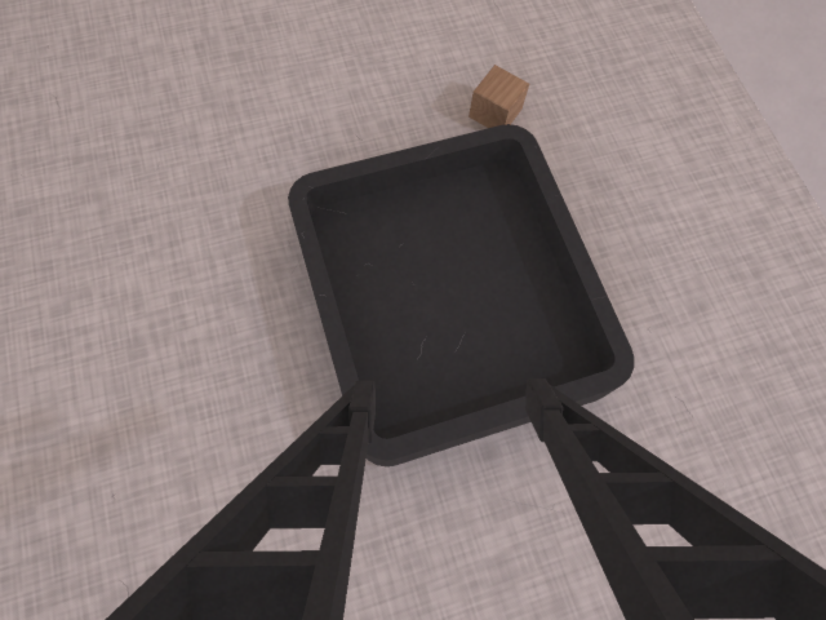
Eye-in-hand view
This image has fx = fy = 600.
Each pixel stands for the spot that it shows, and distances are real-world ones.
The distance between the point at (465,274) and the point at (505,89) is 4.2 inches.
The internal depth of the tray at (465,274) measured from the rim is 0.7 inches.
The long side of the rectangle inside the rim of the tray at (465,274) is 5.0 inches.
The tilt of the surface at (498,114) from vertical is 1°.
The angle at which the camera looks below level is 70°.
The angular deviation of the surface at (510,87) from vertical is 90°.
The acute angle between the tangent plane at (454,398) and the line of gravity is 90°.
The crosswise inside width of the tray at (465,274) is 4.4 inches.
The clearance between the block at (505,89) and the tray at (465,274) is 0.5 inches.
